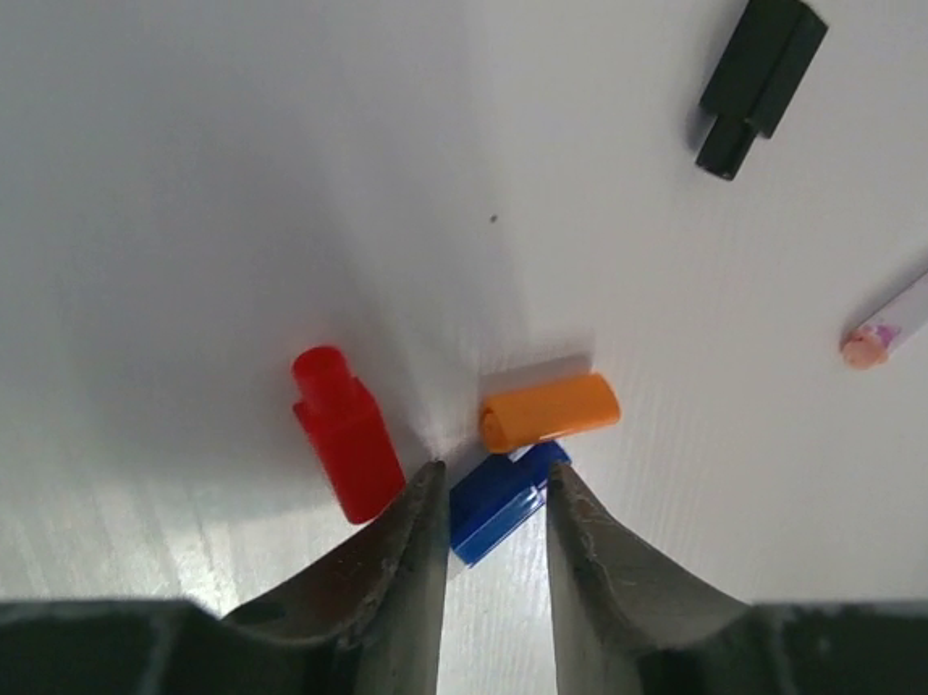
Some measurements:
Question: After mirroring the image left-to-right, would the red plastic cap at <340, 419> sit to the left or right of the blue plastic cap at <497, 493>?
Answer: Right

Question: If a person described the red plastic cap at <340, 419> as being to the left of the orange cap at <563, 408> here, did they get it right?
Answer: Yes

